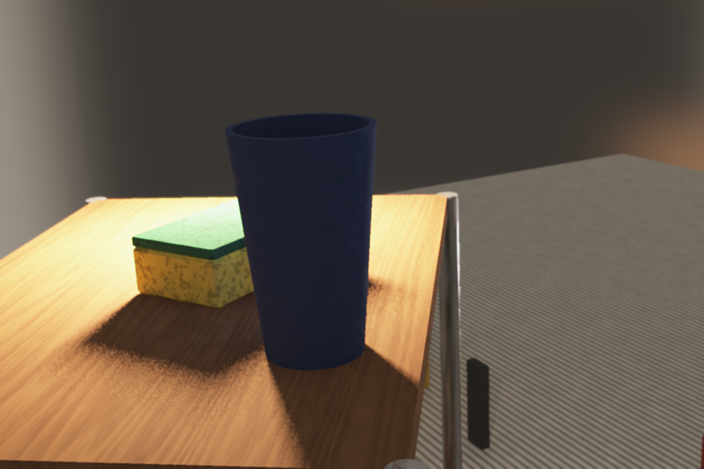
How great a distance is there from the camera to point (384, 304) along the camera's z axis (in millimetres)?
496

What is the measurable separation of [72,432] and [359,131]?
0.168 metres

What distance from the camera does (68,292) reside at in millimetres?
539

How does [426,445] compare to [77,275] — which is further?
[426,445]

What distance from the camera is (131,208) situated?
0.722 m

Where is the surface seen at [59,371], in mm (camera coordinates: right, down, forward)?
(-135, 63, 432)

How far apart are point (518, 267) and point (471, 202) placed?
1.260 metres

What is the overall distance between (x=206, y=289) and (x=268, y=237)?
0.109m

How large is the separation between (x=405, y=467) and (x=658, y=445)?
2704 millimetres

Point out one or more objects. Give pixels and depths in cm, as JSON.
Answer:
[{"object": "cup", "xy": [307, 231], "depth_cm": 39.5}]

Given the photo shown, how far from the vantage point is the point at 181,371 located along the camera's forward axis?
426mm

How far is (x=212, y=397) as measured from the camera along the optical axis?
39.8cm

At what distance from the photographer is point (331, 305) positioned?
1.345ft

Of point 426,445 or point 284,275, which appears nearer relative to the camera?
point 284,275

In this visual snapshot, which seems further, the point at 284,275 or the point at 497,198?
the point at 497,198

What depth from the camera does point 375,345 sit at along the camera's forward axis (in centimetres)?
44.3

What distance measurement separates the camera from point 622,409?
10.037 ft

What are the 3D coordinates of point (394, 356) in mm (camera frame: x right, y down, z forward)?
(19, 56, 430)
